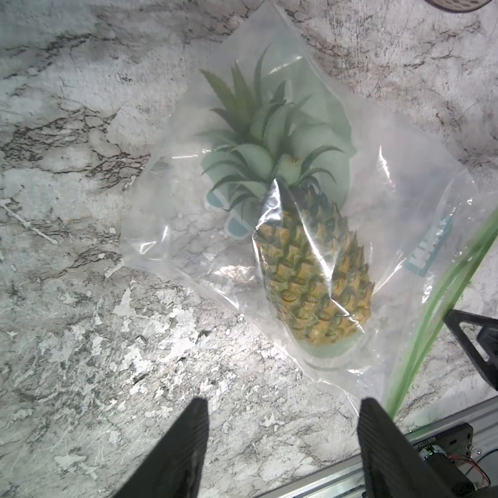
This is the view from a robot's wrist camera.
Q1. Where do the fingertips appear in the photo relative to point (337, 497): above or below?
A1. above

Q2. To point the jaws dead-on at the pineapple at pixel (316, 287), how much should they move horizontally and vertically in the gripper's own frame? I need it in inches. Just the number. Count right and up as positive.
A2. (+1.3, -1.6)

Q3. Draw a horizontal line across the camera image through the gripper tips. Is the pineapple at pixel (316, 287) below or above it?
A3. above

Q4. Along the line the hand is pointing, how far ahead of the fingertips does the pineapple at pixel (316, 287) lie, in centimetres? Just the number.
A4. 13.1

